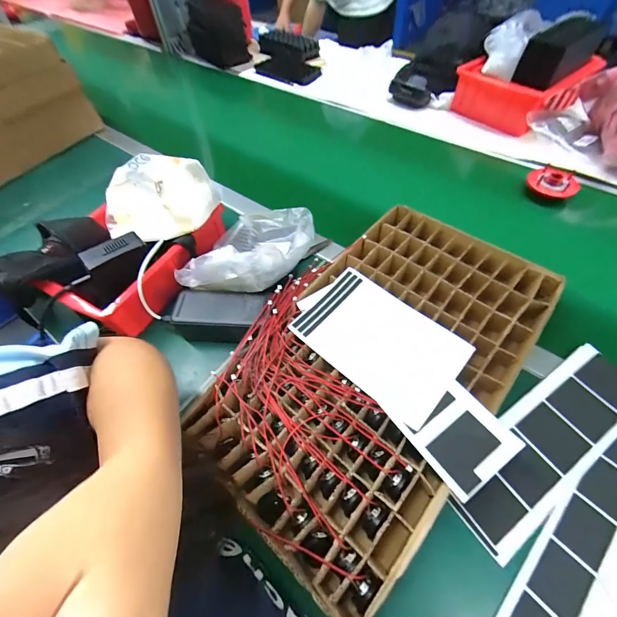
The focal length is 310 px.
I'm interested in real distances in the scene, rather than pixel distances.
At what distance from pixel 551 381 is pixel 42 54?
960mm

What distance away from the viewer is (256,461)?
0.305 m

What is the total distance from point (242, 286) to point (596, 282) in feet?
3.348

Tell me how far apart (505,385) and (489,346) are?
47 millimetres

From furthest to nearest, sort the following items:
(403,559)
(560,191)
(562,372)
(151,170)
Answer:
(560,191), (151,170), (562,372), (403,559)

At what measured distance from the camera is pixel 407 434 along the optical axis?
30.9 cm

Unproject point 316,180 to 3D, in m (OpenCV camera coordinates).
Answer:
(0.030, -0.465, 1.125)

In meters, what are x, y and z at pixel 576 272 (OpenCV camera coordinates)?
(0.778, -0.104, 0.901)

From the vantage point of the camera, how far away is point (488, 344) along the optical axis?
361 millimetres

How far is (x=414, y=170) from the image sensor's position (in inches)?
39.44

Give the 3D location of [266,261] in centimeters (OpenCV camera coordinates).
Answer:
(-5.2, -5.8, 38.9)

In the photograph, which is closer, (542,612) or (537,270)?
(542,612)

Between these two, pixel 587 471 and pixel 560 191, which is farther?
pixel 560 191

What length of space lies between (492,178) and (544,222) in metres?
0.198

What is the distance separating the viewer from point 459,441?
0.986ft

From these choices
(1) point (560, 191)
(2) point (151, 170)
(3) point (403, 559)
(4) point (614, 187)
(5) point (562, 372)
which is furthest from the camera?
(4) point (614, 187)

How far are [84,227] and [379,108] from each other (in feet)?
3.442

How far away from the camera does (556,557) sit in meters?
0.287

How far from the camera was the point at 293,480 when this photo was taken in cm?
29.4

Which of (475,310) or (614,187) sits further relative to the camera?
(614,187)

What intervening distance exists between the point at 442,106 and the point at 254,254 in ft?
2.614

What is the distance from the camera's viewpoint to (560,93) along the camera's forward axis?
2.386 ft

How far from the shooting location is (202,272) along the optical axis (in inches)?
15.57
